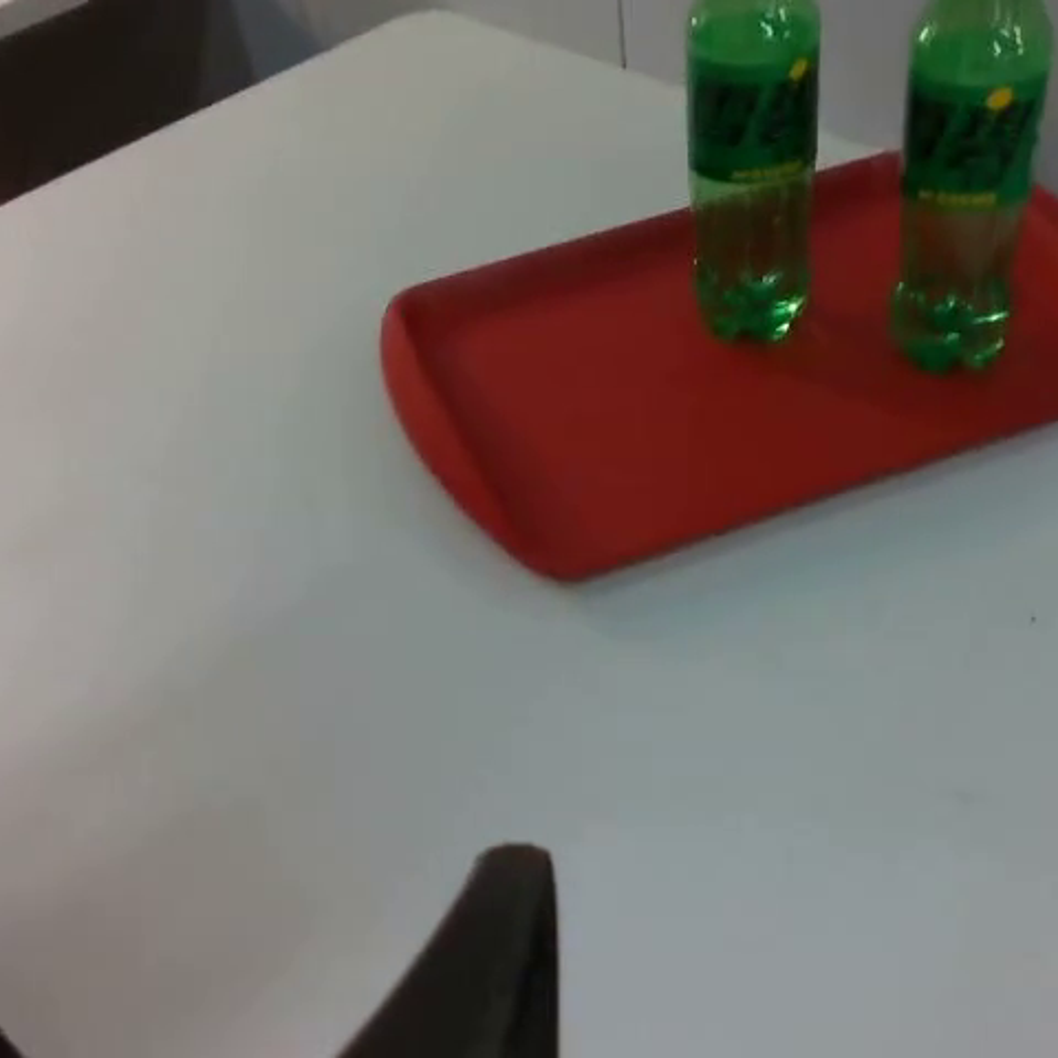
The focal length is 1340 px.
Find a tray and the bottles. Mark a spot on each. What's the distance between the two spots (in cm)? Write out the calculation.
Tray: at (574, 417), depth ≈ 68.5 cm
Bottles: at (750, 201), depth ≈ 65.8 cm
Difference in the image plane ≈ 13.4 cm
Depth difference = 68.5 - 65.8 = 2.7 cm
Total distance = √(difference in the image plane² + depth difference²) = √(13.4² + 2.7²) = 13.7 cm
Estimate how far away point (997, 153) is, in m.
0.599
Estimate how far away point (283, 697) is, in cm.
57.2
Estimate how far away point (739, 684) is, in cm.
55.4
